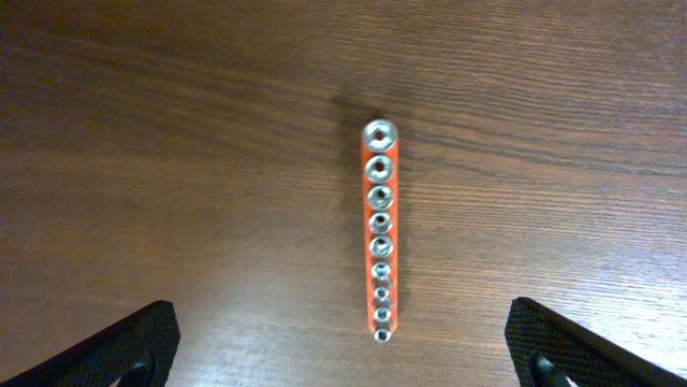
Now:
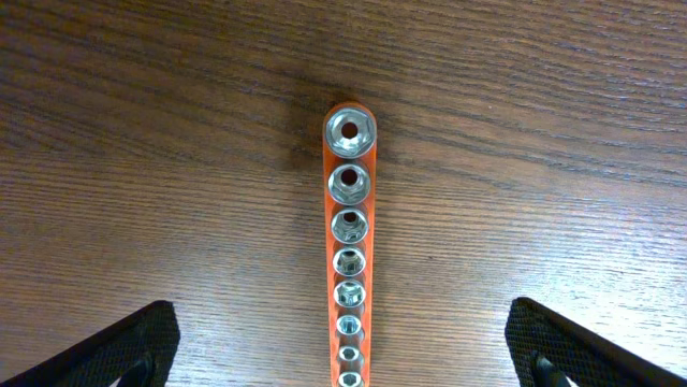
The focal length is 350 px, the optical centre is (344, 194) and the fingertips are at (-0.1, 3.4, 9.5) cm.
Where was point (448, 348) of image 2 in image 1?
[456, 301]
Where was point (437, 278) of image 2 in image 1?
[445, 244]
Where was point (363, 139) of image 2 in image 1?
[388, 143]
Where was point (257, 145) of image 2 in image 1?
[316, 149]
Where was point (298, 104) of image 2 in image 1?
[345, 121]
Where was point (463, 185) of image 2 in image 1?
[459, 173]
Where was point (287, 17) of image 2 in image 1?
[337, 66]
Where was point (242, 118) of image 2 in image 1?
[307, 132]
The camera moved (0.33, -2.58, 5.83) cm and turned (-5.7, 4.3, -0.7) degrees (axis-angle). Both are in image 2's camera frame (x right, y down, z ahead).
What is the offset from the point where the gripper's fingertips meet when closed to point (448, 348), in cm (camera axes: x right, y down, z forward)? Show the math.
Same point in image 1: (456, 301)
Lens distortion: small
Without the rotation = (456, 301) rotated by (5.7, -4.3, 0.7) degrees = (424, 263)
Parallax in y = 263 - 348 = -85 px
Pixels from centre = 263 - 194 = 69 px
Depth = (focal length × move down - pixels from centre × move ahead) / parallax = (350 × (-2.58) - 69 × 5.83) / (-85) = (-903 - 402.27) / (-85) = -1305.27 / (-85) = 15.4 cm
Right of the camera = (x - centre x) × depth / focal length = (448 - 344) × 15.4 / 350 = 4.6 cm
Down from the camera = (y - centre y) × depth / focal length = (348 - 194) × 15.4 / 350 = 6.8 cm
From the fingertips = (right, down, depth) - fingertips = (4.6, 6.8, 15.4) - (-0.1, 3.4, 9.5) = (4.7, 3.4, 5.9) cm
Between the fingers? no
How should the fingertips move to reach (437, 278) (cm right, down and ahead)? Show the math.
Same point in image 1: (445, 244)
Lens distortion: small
Without the rotation = (445, 244) rotated by (5.7, -4.3, 0.7) degrees = (416, 209)
Parallax in y = 209 - 278 = -69 px
Pixels from centre = 209 - 194 = 15 px
Depth = (focal length × move down - pixels from centre × move ahead) / parallax = (350 × (-2.58) - 15 × 5.83) / (-69) = (-903 - 87.45) / (-69) = -990.45 / (-69) = 14.4 cm
Right of the camera = (x - centre x) × depth / focal length = (437 - 344) × 14.4 / 350 = 3.8 cm
Down from the camera = (y - centre y) × depth / focal length = (278 - 194) × 14.4 / 350 = 3.5 cm
From the fingertips = (right, down, depth) - fingertips = (3.8, 3.5, 14.4) - (-0.1, 3.4, 9.5) = (3.9, 0.1, 4.9) cm
Between the fingers? no
